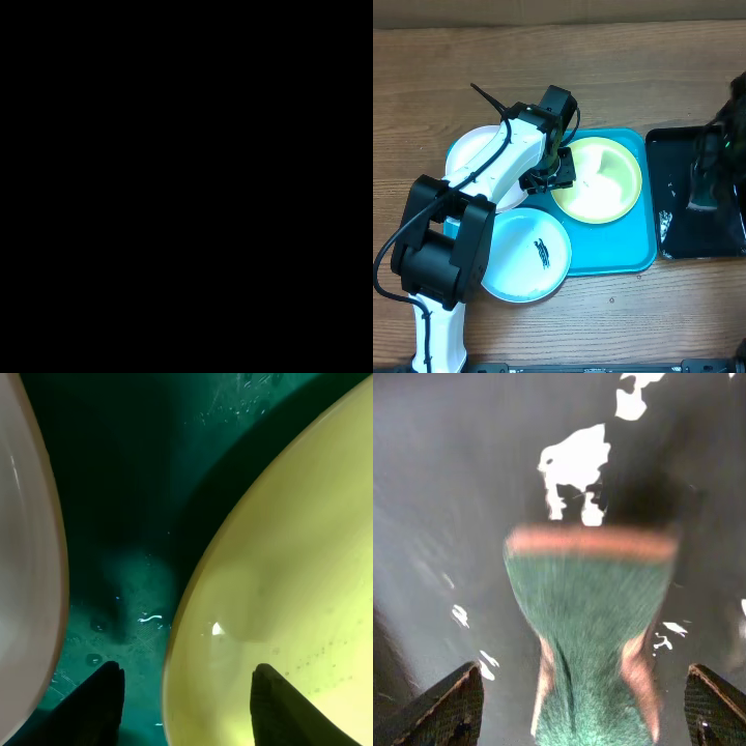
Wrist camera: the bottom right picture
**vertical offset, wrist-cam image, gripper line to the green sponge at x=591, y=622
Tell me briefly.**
Should be 0.6 cm up.

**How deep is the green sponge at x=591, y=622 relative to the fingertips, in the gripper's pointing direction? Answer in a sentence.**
The green sponge at x=591, y=622 is 2.0 cm ahead.

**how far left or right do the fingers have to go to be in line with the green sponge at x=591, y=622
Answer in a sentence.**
My estimate is 0.3 cm to the right.

